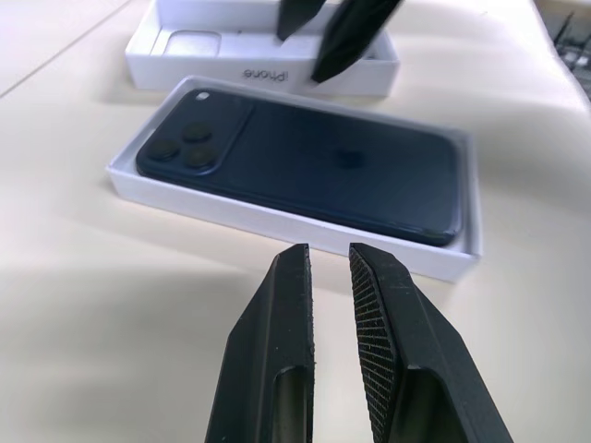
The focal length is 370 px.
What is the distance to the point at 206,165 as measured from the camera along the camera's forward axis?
0.169 meters

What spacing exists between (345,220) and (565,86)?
268 mm

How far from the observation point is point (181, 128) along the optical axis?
0.611 feet

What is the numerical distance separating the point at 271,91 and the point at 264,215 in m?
0.100

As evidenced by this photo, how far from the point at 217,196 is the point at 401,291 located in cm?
11.1

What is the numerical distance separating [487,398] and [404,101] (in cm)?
23.9

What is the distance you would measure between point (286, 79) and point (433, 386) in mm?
223

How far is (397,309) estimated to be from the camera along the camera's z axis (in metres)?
0.066

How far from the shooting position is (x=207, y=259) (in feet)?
0.538

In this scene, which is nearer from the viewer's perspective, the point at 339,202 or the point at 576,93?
the point at 339,202

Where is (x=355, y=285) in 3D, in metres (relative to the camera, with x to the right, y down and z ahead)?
(0.015, 0.015, 0.089)

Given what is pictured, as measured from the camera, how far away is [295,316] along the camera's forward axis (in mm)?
65

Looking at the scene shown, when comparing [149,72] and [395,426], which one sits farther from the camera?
[149,72]

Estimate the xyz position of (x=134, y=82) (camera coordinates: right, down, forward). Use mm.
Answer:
(-111, -97, 247)

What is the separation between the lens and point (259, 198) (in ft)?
0.530

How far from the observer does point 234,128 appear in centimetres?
18.9

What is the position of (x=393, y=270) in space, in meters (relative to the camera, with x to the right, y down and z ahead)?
(0.021, 0.010, 0.077)

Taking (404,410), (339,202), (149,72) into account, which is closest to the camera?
(404,410)

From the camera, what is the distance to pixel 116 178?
171 mm

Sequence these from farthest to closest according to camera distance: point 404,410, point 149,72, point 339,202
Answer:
point 149,72
point 339,202
point 404,410

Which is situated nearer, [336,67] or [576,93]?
[336,67]

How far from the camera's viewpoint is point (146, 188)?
0.558 ft

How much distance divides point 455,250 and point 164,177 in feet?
0.449
